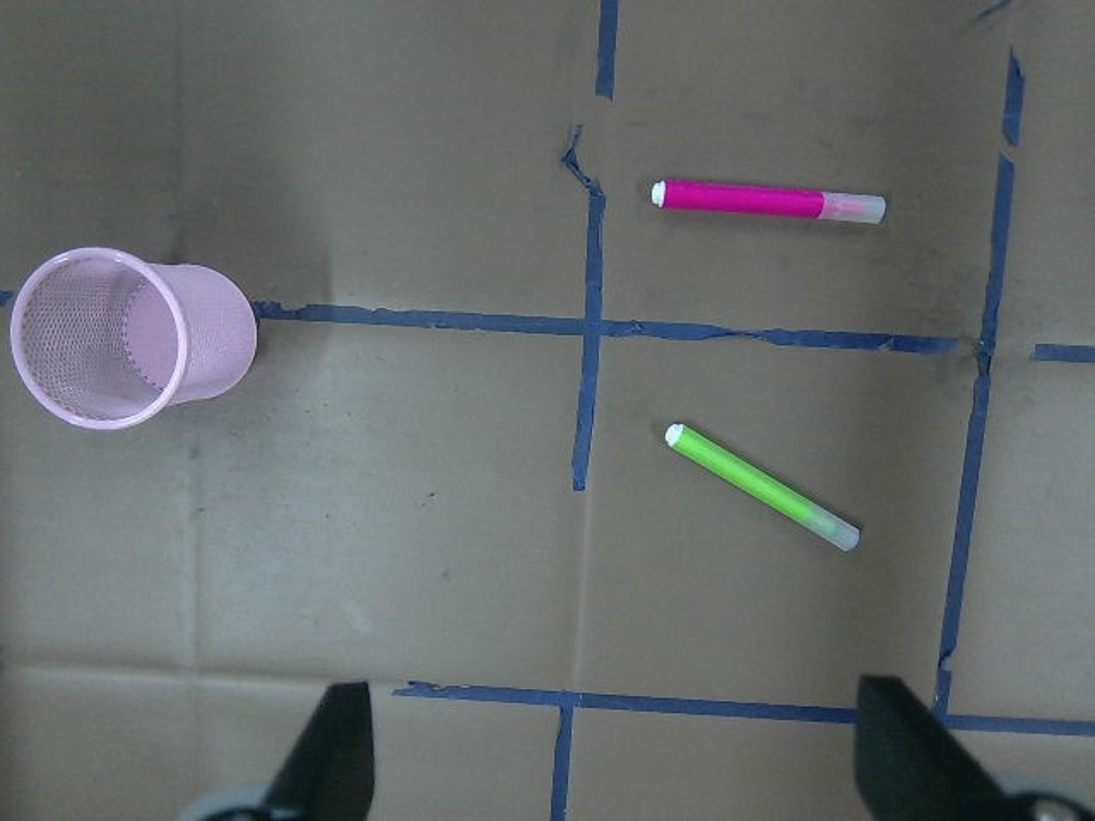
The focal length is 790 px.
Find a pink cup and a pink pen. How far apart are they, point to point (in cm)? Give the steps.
Pink cup: at (124, 337), depth ≈ 47.7 cm
Pink pen: at (690, 195), depth ≈ 45.9 cm
Offset across the image ≈ 34.8 cm
Depth offset = 47.7 − 45.9 = 1.8 cm
Distance = √(offset across the image² + depth offset²) = √(34.8² + 1.8²) = 34.8 cm
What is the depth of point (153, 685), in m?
0.51
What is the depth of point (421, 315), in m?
0.48
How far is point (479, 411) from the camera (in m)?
0.49
